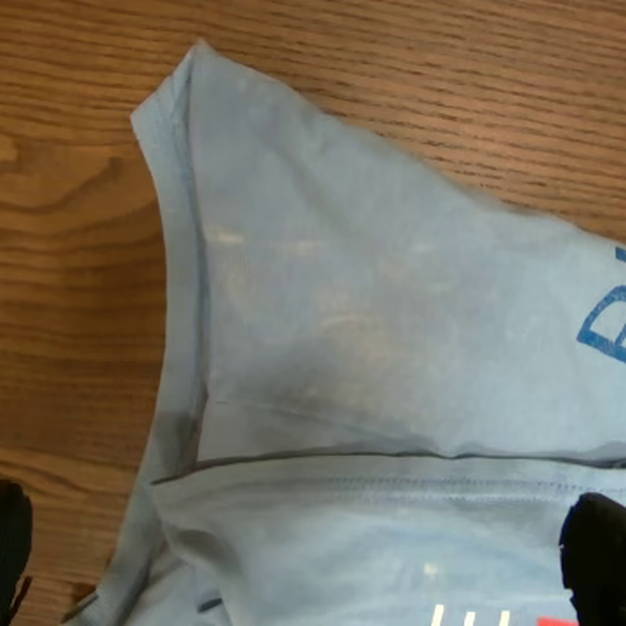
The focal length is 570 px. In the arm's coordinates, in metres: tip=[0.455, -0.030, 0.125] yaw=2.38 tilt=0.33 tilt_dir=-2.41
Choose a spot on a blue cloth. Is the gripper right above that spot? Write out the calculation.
Blue cloth: pixel (406, 320)
Where the gripper would land: (292, 358)
Gap right in the image ≈ 0.044 m
Gap up in the image ≈ 0.015 m
Image right, in the arm's axes = (cos(yaw), sin(yaw)) = (cos(2.38), sin(2.38)) = (-0.724, 0.690)
Image up, in the arm's axes = (-sin(yaw), cos(yaw)) = (-0.690, -0.724)
Move = gap right × image right + gap up × image up = 0.044 × (-0.724, 0.690) + 0.015 × (-0.690, -0.724) = (-0.042, 0.019) m
Target = tip + move = (0.455, -0.030) + (-0.042, 0.019) = (0.413, -0.011) m
Distance to move = √((-0.042)² + 0.019²) = 0.046 m
Lined up (within 0.02 m)? 0.046 ≥ 0.02, so no
